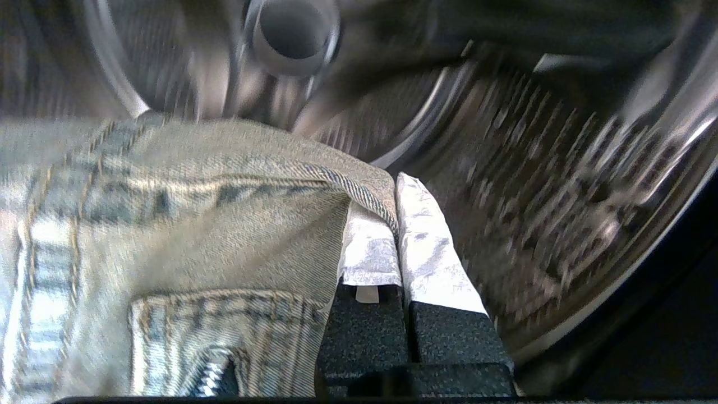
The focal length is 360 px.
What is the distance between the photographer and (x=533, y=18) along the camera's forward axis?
1.150 feet

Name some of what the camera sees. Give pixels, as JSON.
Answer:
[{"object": "clothes", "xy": [185, 236]}]
